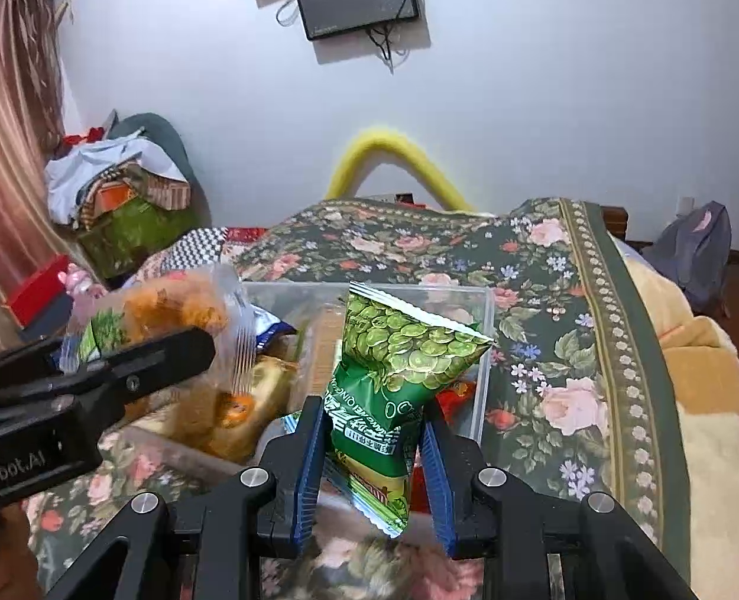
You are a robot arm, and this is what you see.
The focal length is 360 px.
the green pea packet depth estimate: 10.1 cm
camera-to-spot at [604, 174] distance: 110.0 cm
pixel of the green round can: not in frame
nearer the camera, the spot at [436, 580] or the spot at [306, 495]: the spot at [306, 495]
